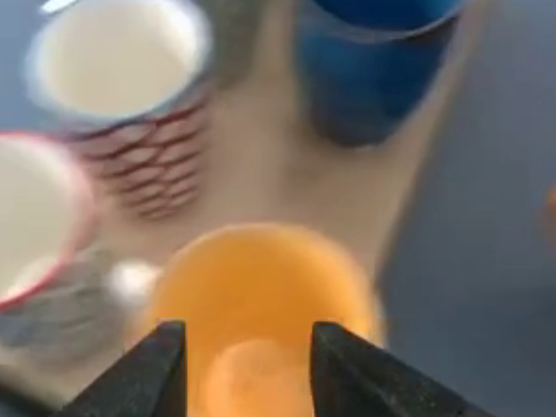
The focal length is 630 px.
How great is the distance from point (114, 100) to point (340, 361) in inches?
9.79

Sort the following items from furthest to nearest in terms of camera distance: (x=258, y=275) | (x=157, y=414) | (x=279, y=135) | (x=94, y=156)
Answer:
(x=279, y=135) → (x=94, y=156) → (x=258, y=275) → (x=157, y=414)

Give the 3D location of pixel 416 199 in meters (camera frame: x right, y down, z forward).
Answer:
(0.084, -0.005, 0.409)

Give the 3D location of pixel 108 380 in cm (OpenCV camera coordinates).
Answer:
(-2.2, 2.2, 7.8)

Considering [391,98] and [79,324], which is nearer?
[79,324]

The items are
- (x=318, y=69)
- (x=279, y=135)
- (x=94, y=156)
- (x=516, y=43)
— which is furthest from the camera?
(x=516, y=43)

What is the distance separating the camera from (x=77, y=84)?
0.296 meters

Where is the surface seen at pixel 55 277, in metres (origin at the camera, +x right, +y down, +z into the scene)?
(-0.086, 0.027, 0.233)

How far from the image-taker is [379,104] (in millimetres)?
344

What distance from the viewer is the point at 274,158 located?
37.7 cm

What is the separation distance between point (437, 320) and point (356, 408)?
301mm

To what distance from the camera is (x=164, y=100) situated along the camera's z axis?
0.268m

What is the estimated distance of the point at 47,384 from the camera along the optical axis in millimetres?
304

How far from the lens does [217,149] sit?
0.380m

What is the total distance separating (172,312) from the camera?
9.38 inches

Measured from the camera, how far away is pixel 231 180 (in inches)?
14.52

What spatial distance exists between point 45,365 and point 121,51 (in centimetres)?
16.2

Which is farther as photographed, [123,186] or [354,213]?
[354,213]

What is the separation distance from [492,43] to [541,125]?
7.5 cm

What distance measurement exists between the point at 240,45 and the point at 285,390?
7.87 inches

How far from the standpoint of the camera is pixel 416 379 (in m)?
0.084

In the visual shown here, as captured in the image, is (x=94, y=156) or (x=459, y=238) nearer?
(x=94, y=156)

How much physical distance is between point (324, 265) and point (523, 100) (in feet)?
0.899
